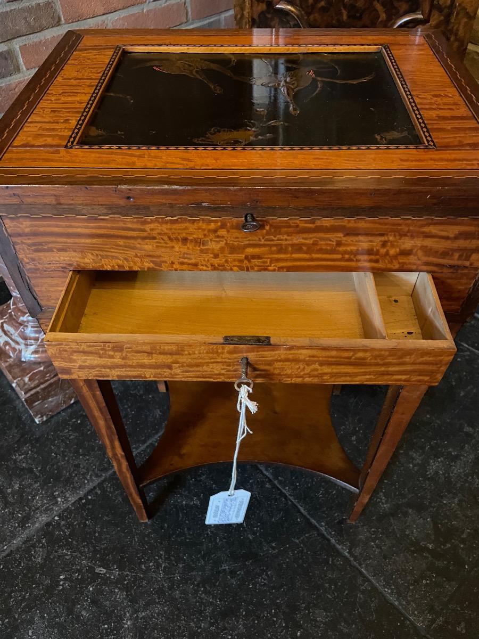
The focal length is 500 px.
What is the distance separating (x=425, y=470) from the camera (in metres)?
1.09

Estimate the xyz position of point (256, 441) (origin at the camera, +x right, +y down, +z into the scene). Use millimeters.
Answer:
(34, 246, 1008)

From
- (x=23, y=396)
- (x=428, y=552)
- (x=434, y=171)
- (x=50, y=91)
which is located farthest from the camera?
(x=23, y=396)

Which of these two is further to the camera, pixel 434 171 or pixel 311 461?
pixel 311 461

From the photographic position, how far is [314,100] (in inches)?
31.0

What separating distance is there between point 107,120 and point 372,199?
41 cm

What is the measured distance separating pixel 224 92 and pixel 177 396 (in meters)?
0.62

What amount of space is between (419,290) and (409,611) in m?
0.58

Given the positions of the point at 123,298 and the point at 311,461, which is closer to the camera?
the point at 123,298

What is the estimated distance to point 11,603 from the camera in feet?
2.96

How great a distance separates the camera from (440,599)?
2.97 feet

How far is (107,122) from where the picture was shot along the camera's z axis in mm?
737

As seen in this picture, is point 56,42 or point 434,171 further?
point 56,42

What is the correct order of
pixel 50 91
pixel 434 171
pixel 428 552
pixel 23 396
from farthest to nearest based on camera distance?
pixel 23 396
pixel 428 552
pixel 50 91
pixel 434 171

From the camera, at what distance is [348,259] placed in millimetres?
712

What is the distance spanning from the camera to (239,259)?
712 millimetres

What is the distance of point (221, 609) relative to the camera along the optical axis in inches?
35.3

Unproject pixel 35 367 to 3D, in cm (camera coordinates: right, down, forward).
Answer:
(-48, 11, 118)

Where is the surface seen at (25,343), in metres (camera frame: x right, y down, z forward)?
(-0.51, 0.06, 1.19)

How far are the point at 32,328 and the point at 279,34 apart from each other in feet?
2.75

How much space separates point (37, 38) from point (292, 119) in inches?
27.6

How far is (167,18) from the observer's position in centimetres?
129

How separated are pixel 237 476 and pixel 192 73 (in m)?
0.80
